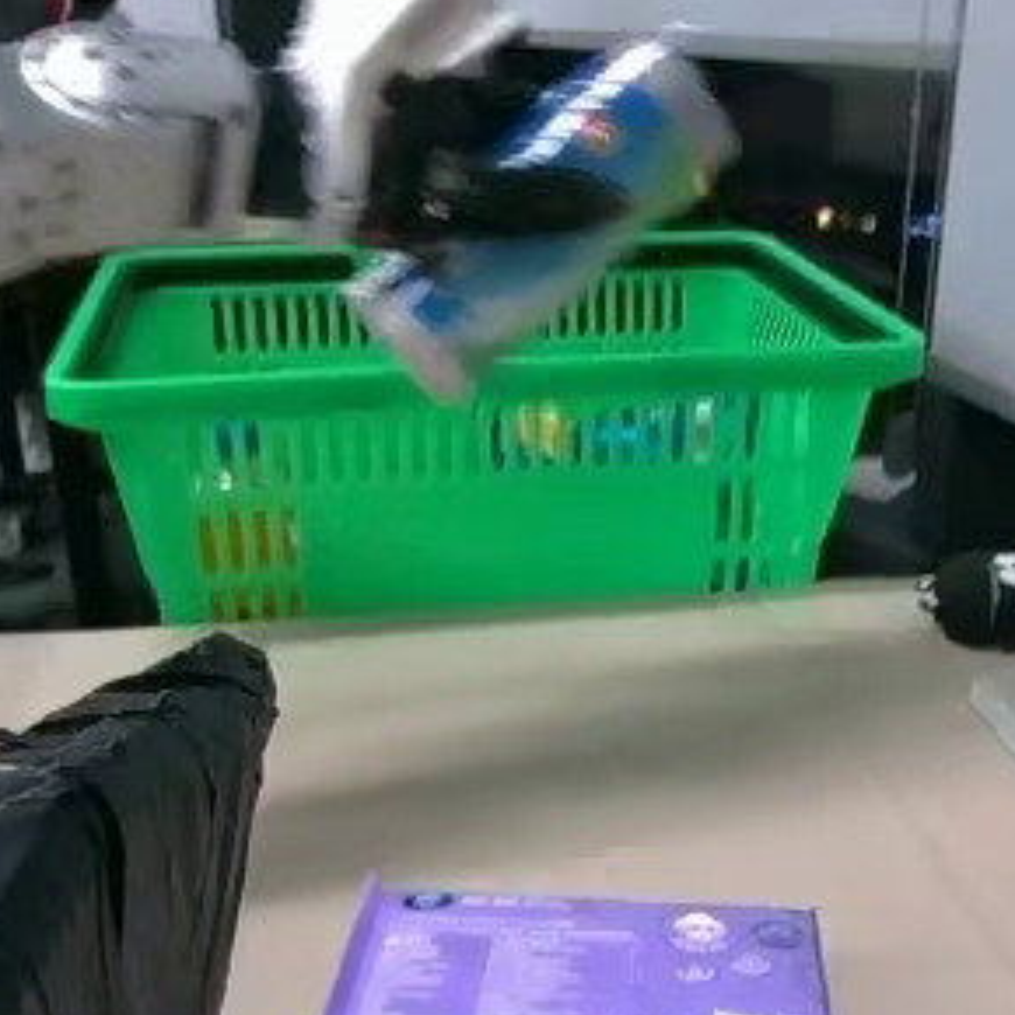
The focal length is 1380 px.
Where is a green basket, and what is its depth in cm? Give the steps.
Pixel: (260, 502)
Opposite edges: (105, 440), (864, 404)
Apparent size = √((864 - 105)² + (440 - 404)²) = 760 px
Real size ≈ 34.3 cm
Distance = focal length · real size / apparent size = 1380 · 34.3 / 760 = 62.3 cm
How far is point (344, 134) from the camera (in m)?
0.39
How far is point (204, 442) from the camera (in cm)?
60.7
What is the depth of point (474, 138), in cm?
40.3
